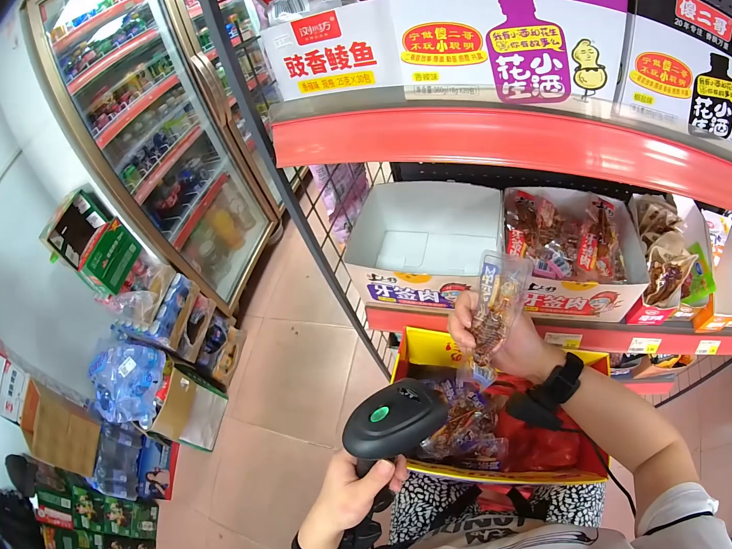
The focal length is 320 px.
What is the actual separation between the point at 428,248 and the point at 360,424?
352 mm

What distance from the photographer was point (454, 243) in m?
0.526

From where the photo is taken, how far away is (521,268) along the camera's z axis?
27.4 cm

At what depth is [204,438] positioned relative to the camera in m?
1.055

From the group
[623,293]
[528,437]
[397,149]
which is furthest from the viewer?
[397,149]

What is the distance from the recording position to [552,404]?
0.951ft

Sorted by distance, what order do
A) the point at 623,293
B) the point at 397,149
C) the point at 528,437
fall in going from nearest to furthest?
the point at 623,293 < the point at 528,437 < the point at 397,149

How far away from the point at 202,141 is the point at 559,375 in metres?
2.573

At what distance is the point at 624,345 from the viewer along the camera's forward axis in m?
0.362

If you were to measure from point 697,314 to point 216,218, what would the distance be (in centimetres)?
169.8

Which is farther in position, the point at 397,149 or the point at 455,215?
the point at 397,149

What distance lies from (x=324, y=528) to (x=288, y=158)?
1165 millimetres

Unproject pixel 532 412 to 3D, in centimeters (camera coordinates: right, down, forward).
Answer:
(18.5, 15.9, 30.3)

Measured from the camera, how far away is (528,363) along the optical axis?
0.978 feet

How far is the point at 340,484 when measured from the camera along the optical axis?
24.6 cm

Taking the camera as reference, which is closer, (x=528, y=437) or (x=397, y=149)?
(x=528, y=437)

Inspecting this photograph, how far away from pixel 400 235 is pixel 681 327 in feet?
1.737

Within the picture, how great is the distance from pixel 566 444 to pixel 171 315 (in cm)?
117.0

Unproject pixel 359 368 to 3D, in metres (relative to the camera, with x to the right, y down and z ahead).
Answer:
(-0.032, 0.368, 1.212)

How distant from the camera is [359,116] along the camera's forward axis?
0.880 metres

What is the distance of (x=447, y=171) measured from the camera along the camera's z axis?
1.935ft

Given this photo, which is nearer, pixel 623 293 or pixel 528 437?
pixel 623 293

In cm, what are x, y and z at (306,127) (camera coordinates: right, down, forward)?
(-21.3, -48.7, 97.3)
